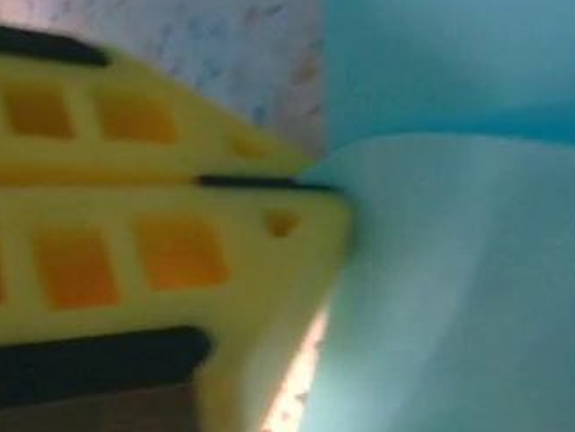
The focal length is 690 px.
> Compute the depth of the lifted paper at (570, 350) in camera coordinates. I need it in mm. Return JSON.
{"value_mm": 79}
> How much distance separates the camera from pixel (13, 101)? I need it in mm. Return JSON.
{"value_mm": 85}
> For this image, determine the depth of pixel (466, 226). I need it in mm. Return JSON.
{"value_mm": 85}
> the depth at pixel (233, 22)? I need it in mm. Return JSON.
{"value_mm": 111}
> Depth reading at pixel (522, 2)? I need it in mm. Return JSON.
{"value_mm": 76}
